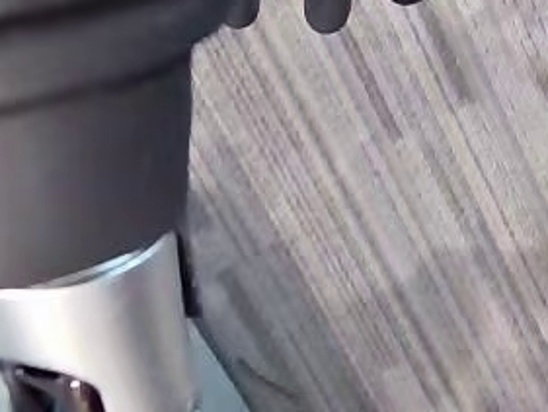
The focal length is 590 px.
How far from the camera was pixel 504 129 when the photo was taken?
22.21 inches

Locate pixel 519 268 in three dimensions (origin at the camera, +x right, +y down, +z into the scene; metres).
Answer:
(0.247, 0.062, 0.605)

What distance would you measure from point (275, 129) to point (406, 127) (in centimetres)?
12.9

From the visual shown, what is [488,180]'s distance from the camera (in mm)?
582

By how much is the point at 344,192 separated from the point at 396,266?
9.7 centimetres

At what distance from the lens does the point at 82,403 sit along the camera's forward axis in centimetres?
7.6

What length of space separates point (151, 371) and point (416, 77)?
526 millimetres

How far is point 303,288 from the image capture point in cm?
64.5

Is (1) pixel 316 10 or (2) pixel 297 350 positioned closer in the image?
(1) pixel 316 10

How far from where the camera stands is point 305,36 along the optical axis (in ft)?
1.84

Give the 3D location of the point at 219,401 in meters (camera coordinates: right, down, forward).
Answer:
(-0.061, 0.214, 0.655)

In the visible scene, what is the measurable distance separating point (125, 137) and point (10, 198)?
0.044 ft

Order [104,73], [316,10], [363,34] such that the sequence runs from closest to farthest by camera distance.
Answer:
[104,73]
[316,10]
[363,34]

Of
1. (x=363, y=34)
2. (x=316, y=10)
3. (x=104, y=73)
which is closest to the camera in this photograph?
(x=104, y=73)

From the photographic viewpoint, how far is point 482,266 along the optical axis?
0.61 meters

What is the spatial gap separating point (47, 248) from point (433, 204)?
56.3 centimetres

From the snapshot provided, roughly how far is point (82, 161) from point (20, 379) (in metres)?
0.03

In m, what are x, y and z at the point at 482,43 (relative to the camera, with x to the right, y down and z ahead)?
(0.191, -0.150, 0.542)

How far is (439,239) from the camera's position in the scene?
0.61 meters

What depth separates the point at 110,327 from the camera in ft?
0.23

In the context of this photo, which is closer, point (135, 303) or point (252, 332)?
point (135, 303)

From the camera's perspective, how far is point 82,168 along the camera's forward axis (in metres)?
0.06
